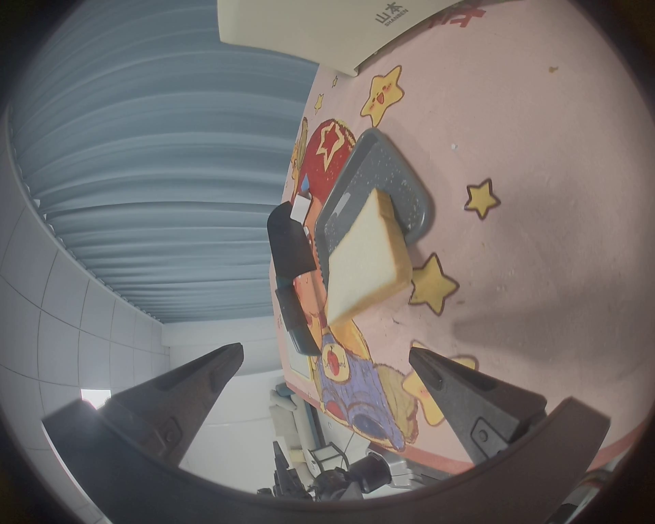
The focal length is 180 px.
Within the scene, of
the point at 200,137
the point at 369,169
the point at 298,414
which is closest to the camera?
the point at 369,169

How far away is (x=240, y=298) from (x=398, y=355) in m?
2.69

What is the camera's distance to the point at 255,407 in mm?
2727

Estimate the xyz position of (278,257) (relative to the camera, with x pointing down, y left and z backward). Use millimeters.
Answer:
(-7, 76, -273)

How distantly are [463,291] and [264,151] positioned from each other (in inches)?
41.45

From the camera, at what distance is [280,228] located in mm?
304

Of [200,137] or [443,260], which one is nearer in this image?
[443,260]

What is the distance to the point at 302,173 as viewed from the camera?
33.9 cm

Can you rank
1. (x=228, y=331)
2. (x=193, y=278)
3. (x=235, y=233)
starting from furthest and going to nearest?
(x=228, y=331) > (x=193, y=278) > (x=235, y=233)

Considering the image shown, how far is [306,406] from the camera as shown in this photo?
8.633 ft

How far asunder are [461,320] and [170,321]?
422.8 centimetres

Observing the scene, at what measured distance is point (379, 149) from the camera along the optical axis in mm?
128

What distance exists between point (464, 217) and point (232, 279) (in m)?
2.18

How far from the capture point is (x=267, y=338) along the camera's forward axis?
3280 mm

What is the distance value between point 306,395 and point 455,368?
0.45m

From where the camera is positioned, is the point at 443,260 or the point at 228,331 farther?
the point at 228,331

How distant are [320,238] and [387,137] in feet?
0.48

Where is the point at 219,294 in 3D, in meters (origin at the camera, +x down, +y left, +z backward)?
(0.436, 1.455, -2.136)

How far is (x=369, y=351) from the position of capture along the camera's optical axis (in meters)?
0.16

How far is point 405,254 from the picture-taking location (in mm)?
93

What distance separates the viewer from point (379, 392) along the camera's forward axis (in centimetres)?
14.3

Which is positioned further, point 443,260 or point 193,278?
point 193,278

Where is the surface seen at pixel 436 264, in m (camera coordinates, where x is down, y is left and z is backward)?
(0.001, -0.065, -0.096)
